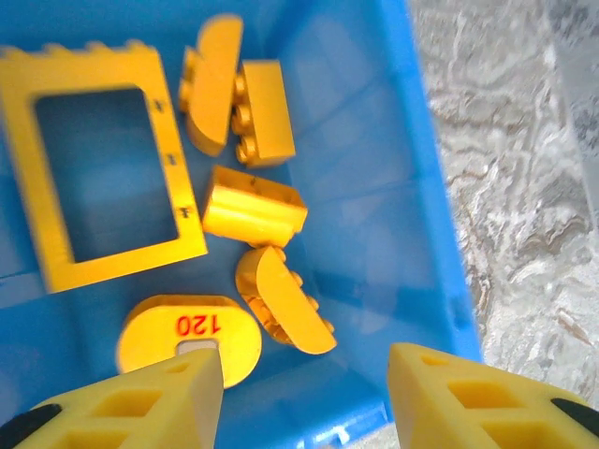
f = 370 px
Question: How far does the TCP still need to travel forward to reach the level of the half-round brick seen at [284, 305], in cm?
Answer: 7.8 centimetres.

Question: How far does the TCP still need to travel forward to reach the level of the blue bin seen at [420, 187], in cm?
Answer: 4.2 centimetres.

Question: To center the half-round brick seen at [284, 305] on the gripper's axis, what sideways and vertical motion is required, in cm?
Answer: Left by 0.9 centimetres, then down by 4.1 centimetres.

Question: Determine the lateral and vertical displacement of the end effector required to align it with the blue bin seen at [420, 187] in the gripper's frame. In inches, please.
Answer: Right by 1.5 inches, then up by 1.3 inches.

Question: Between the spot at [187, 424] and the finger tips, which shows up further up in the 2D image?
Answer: The finger tips.

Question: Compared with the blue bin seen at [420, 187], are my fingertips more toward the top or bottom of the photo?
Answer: Bottom.

